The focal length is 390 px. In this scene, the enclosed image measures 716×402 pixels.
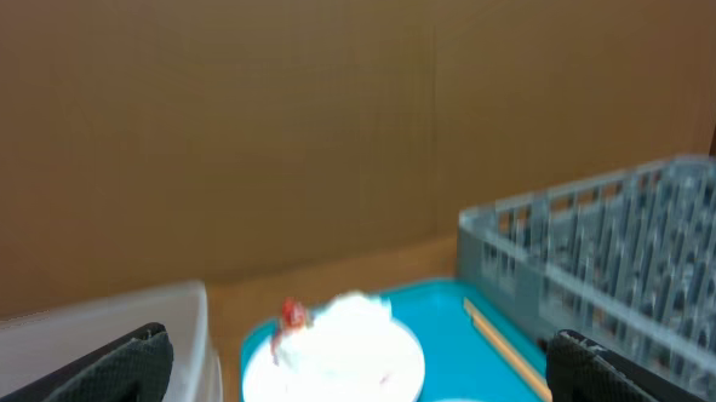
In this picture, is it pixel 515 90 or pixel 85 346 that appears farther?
pixel 515 90

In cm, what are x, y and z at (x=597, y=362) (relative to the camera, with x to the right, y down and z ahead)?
(4.7, 3.2, 7.6)

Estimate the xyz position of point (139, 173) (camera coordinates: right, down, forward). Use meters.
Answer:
(-0.311, -0.039, 0.561)

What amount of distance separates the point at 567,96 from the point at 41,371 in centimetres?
84.4

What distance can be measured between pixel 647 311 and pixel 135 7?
0.72 metres

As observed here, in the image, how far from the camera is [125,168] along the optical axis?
0.55 m

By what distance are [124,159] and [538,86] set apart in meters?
0.67

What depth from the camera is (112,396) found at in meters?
0.07

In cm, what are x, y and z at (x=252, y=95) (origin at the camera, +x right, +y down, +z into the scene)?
(-15.0, -15.1, 56.4)

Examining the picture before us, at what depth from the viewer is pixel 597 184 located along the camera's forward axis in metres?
0.62

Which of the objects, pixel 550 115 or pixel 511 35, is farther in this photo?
pixel 550 115

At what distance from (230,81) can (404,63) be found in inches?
10.16

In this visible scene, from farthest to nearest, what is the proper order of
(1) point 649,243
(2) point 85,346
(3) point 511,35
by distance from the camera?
(3) point 511,35 → (1) point 649,243 → (2) point 85,346

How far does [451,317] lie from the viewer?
0.49 m

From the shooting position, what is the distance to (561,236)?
0.60m

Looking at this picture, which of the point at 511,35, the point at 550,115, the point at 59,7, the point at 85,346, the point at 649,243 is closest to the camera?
the point at 85,346

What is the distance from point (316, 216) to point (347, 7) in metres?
0.32

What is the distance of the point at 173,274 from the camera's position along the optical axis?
620 mm

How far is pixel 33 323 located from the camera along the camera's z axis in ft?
1.25

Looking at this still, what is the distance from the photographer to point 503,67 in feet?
2.14

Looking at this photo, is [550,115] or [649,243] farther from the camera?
[550,115]

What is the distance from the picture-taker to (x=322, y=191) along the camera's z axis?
637mm

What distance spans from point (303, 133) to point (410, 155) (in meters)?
0.18
